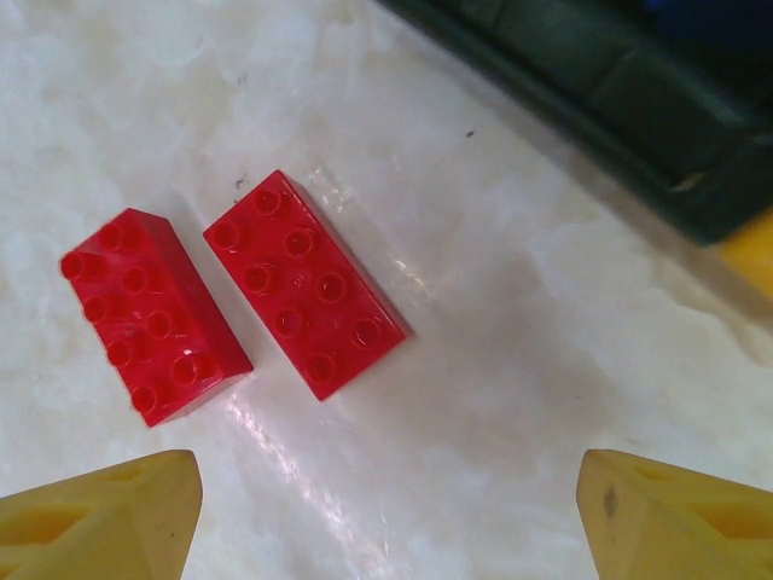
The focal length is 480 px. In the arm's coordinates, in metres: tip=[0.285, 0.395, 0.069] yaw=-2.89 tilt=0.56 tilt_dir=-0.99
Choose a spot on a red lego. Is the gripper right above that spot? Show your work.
Red lego: at (173, 347)
Where the gripper would land: (425, 420)
Gap right in the image ~ -0.075 m
Gap up in the image ~ 0.023 m
Image right, in the arm's axes = (cos(yaw), sin(yaw)) = (cos(-2.89), sin(-2.89)) = (-0.969, -0.249)
Image up, in the arm's axes = (-sin(yaw), cos(yaw)) = (0.249, -0.969)
Move = gap right * image right + gap up * image up = -0.075 * (-0.969, -0.249) + 0.023 * (0.249, -0.969) = (0.078, -0.004) m
Goal = tip + move = (0.285, 0.395) + (0.078, -0.004) = (0.363, 0.391) m
Length of the move = sqrt(0.078**2 + (-0.004)**2) = 0.078 m
Lined up (within 0.02 m)? 0.078 >= 0.02, so no
